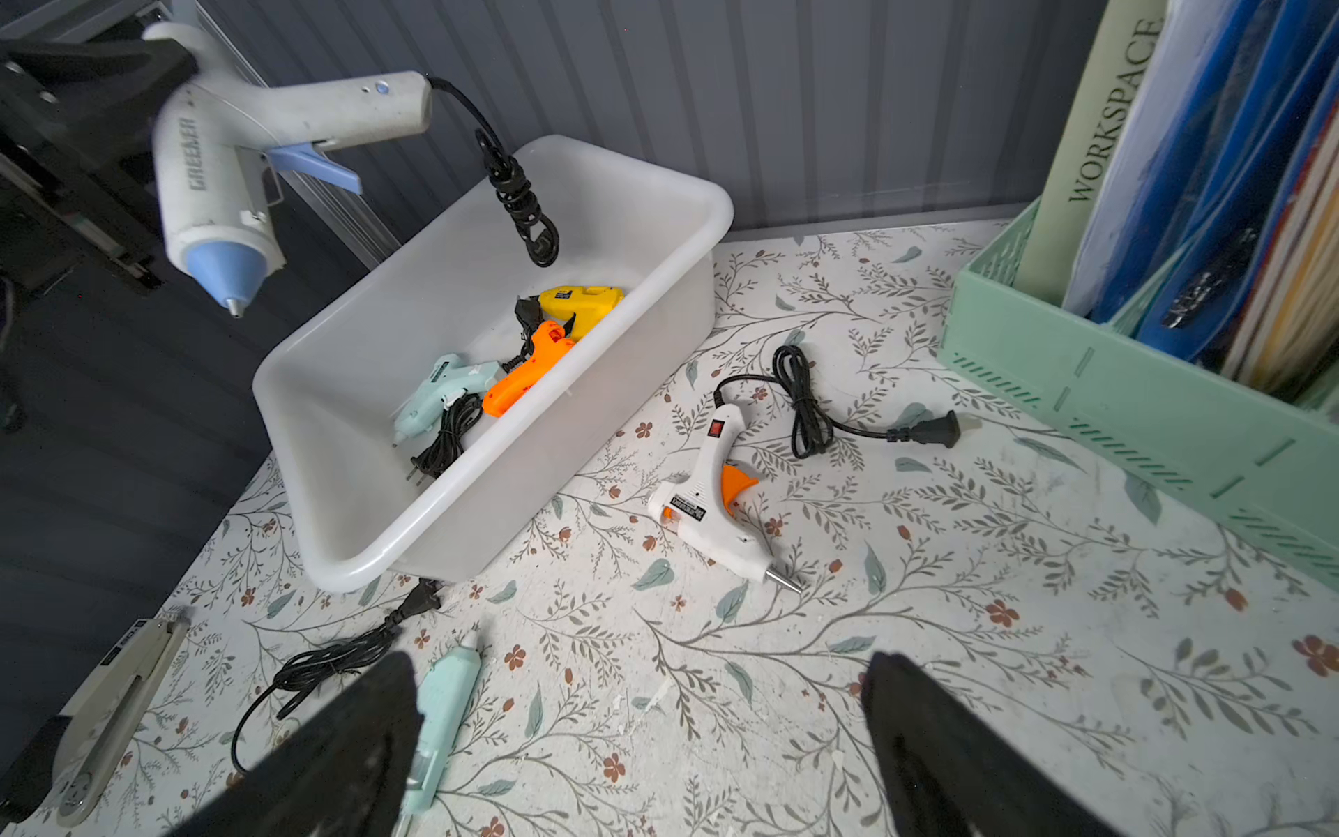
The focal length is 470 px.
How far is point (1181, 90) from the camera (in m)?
0.223
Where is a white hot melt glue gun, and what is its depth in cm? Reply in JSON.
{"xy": [690, 503], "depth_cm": 35.9}
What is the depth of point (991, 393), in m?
0.350
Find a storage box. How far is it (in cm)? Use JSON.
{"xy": [644, 219], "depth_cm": 46.7}
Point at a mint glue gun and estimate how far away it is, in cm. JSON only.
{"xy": [453, 379], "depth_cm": 52.2}
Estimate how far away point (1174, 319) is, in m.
0.294
